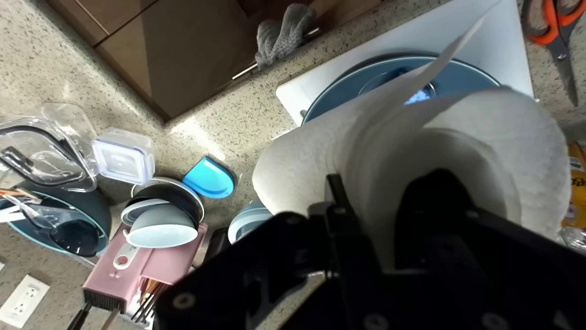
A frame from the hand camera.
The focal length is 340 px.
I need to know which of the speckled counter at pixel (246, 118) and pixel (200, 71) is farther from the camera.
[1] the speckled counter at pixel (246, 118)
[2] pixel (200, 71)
[2] pixel (200, 71)
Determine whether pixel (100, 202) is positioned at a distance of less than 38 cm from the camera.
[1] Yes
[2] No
[2] No
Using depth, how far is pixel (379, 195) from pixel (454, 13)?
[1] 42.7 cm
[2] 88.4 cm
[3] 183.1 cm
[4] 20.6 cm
[1] 42.7 cm
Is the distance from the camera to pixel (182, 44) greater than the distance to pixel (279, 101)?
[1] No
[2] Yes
[2] Yes
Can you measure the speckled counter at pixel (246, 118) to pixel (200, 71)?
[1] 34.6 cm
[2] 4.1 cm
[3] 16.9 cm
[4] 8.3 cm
[1] 34.6 cm
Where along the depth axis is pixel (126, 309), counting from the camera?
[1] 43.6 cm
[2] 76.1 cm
[2] 76.1 cm
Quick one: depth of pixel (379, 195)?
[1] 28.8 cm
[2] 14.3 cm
[2] 14.3 cm
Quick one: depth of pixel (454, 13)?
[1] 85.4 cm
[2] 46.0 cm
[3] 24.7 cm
[2] 46.0 cm
